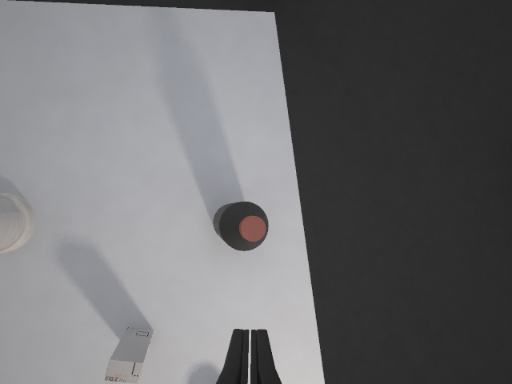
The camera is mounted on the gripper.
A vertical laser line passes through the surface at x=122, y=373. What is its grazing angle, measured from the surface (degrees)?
about 90°

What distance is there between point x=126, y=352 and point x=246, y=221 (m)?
about 0.252m

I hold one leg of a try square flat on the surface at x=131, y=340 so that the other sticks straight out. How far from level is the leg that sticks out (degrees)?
about 0°

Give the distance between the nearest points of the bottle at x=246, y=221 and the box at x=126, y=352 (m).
about 0.185m

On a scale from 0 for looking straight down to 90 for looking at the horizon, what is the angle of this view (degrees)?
about 14°

